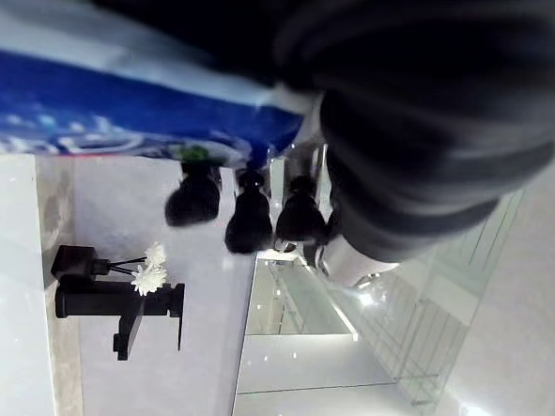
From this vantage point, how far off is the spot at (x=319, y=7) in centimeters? About 5.1 centimeters
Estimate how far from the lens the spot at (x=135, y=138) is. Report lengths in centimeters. About 7.6 centimeters
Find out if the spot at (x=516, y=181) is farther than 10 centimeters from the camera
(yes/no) No
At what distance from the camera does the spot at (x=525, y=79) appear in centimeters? About 4.6 centimeters
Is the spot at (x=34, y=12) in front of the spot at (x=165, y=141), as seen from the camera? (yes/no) Yes
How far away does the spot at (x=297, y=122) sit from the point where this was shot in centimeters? About 8.9 centimeters
